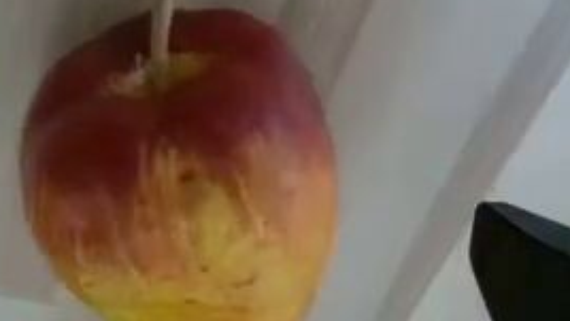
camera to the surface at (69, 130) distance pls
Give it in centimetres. 14.3 cm
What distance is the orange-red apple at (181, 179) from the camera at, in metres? 0.138 m
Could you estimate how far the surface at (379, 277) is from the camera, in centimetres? 25.8 cm
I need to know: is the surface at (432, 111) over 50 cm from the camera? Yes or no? No
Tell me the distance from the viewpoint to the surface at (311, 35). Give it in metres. 0.206 m
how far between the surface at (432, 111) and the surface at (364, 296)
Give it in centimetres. 7.4 cm
